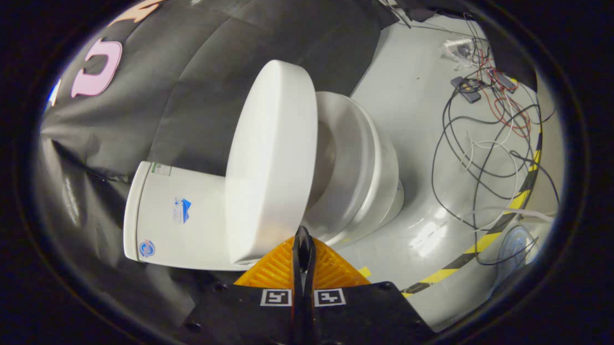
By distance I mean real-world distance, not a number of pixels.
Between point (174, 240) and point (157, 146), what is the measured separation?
477 mm

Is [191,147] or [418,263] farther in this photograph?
[191,147]

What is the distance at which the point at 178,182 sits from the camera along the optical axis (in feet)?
1.50

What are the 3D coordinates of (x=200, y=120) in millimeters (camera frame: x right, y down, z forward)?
(-411, -230, 583)

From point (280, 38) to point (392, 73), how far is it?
52.7 centimetres

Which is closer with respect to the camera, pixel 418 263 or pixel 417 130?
pixel 418 263

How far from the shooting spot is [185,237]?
14.50 inches

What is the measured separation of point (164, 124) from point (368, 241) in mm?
915

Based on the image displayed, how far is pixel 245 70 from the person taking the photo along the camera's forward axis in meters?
0.52

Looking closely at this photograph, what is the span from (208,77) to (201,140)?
0.29m

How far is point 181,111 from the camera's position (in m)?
0.52

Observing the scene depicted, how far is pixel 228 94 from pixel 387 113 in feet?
2.05

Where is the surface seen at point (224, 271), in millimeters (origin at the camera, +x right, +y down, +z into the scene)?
(-311, 434, 534)

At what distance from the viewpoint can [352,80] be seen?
0.73 m

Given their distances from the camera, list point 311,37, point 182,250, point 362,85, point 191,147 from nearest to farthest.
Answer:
point 182,250, point 311,37, point 191,147, point 362,85

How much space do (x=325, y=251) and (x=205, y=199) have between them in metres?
0.50

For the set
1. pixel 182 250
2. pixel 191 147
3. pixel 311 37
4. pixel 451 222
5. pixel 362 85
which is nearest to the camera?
pixel 182 250

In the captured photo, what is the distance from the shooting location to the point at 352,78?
0.72 m

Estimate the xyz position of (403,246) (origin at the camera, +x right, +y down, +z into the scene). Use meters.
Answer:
(0.303, 0.266, 0.463)

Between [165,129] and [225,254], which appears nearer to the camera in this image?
[225,254]

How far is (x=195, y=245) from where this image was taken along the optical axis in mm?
373

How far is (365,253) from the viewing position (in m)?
0.55

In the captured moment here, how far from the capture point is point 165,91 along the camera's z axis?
1.427 ft
